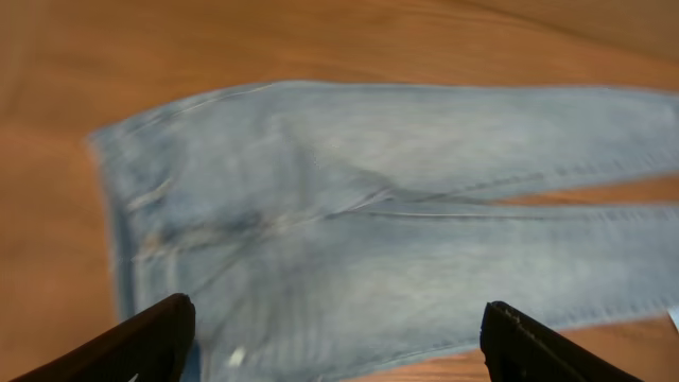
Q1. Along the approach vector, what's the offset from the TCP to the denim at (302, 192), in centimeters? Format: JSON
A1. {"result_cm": 37.2}

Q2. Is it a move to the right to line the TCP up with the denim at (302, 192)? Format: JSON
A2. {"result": false}

